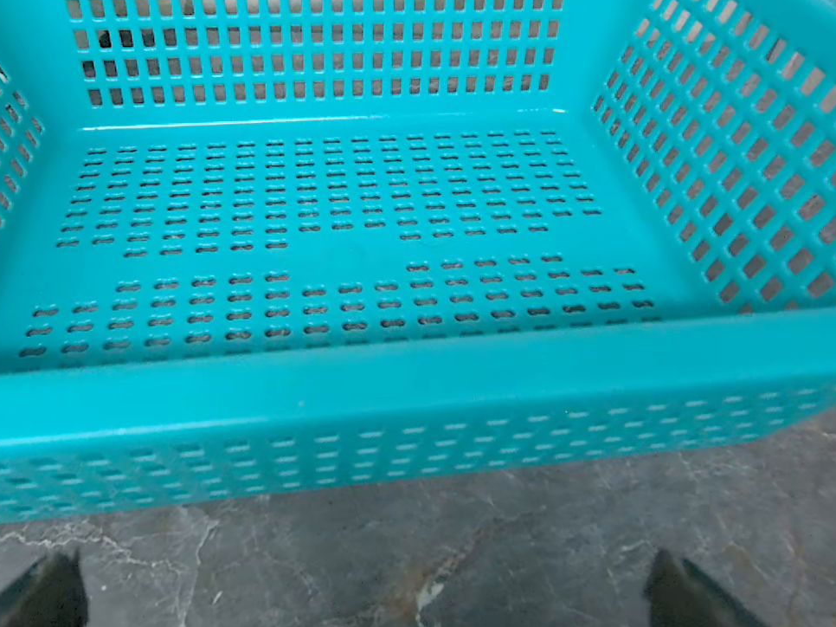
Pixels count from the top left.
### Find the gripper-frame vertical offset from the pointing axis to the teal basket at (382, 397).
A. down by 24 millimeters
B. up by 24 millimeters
B

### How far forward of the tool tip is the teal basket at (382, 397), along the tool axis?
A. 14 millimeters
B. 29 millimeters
A

